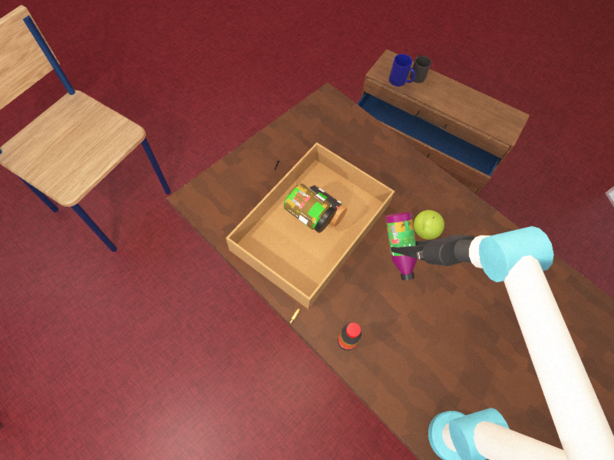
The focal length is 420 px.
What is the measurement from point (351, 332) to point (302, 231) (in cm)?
33.6

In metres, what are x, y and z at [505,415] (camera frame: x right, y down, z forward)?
(0.451, 0.421, 0.965)

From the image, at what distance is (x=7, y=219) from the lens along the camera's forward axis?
6.684 ft

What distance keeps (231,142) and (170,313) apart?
3.175 ft

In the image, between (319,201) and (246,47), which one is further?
(246,47)

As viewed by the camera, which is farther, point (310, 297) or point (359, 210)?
point (359, 210)

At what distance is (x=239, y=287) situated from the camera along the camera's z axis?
1932 mm

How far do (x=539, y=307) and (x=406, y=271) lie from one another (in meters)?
0.365

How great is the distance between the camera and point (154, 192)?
2137 millimetres

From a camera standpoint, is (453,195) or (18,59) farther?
(18,59)

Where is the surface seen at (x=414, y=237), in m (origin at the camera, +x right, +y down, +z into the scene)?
(0.242, 0.016, 0.960)

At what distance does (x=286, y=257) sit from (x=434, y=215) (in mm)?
401

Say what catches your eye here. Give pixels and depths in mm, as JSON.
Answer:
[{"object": "jar", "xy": [309, 208], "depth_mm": 1042}, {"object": "bottle", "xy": [401, 239], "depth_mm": 948}]

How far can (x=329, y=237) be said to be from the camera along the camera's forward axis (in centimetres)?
114.5

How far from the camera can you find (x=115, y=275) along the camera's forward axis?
1934 millimetres

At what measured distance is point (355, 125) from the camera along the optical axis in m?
1.326

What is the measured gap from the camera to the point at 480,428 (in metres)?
0.757

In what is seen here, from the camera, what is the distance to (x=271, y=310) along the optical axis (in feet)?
6.208
